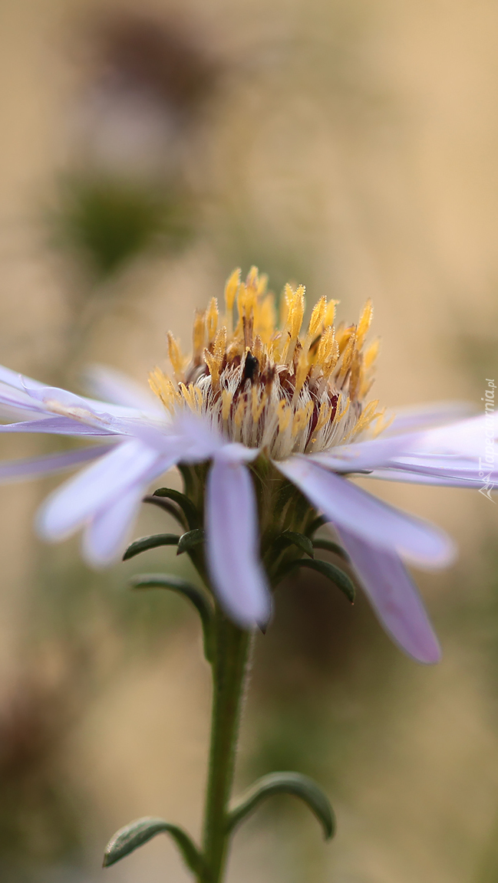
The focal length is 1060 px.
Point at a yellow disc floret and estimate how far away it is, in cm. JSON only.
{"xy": [275, 371], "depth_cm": 5.6}
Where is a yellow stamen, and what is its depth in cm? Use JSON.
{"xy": [198, 336], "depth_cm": 6.1}
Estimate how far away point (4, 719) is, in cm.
8.5
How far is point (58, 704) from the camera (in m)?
0.09
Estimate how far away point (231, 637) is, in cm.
5.2
